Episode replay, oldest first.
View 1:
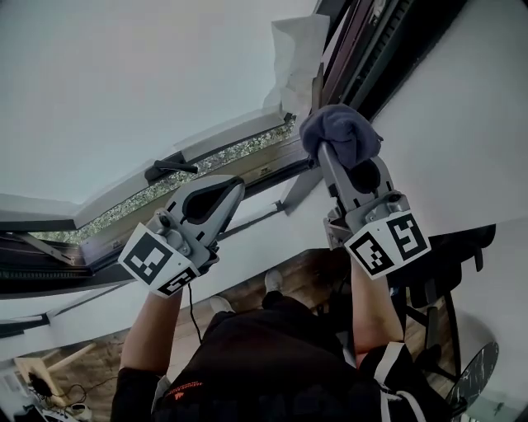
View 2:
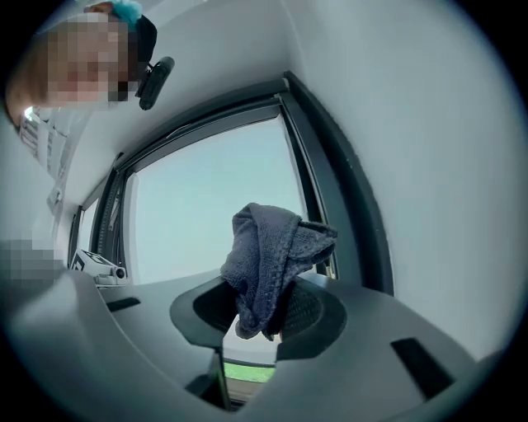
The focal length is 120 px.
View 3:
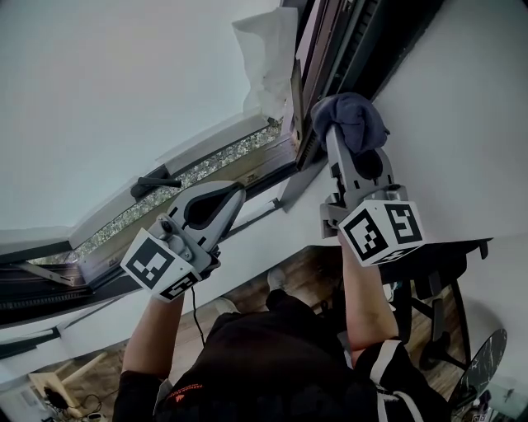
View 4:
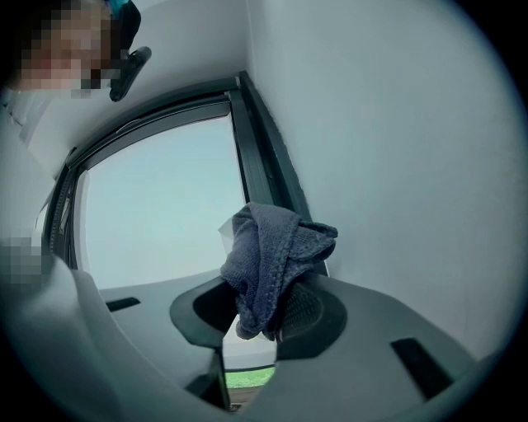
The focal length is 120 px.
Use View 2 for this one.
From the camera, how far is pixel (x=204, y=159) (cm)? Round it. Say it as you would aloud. Forty-one centimetres
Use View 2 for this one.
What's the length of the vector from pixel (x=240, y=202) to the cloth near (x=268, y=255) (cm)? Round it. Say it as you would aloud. Thirty centimetres
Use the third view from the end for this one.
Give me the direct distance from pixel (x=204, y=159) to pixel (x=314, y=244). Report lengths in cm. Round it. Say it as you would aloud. Forty-six centimetres
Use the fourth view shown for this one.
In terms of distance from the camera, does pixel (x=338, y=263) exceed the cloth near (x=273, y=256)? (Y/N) Y
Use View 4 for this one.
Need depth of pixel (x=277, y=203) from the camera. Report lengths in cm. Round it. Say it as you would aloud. Sixteen centimetres
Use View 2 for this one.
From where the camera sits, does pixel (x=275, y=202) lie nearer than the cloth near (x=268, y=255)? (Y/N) N
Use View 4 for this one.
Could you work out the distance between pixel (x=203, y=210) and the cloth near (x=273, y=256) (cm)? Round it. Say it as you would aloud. Twenty-nine centimetres
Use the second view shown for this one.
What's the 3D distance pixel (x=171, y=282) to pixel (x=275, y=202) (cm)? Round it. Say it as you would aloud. Forty-seven centimetres
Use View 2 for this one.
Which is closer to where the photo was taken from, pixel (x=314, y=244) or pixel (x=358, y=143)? Pixel (x=314, y=244)
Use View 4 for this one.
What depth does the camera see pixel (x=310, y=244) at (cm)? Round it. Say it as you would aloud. Seven centimetres
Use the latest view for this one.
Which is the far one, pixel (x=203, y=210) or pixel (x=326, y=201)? Pixel (x=203, y=210)
